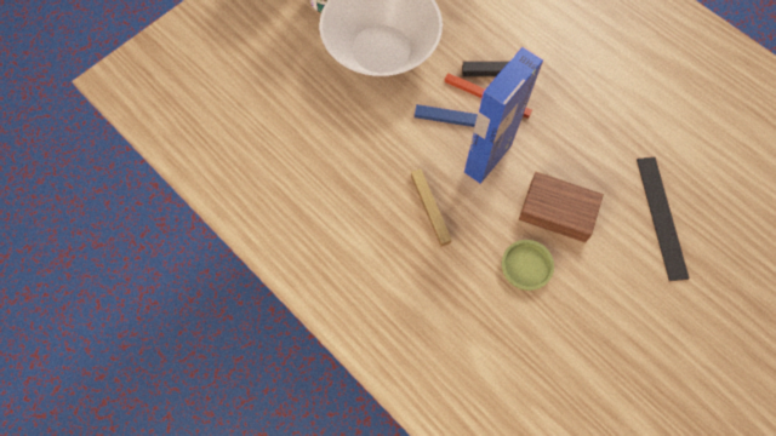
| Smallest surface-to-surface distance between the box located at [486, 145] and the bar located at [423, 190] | 4.9cm |
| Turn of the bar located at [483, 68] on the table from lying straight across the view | 0 degrees |
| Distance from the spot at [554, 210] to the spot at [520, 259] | 6.9cm |
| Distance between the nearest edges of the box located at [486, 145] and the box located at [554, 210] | 4.5cm |
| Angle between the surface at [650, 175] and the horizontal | 0 degrees |
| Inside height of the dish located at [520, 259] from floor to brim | 0.8cm |
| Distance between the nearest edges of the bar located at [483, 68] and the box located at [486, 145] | 8.5cm |
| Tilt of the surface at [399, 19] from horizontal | 55 degrees |
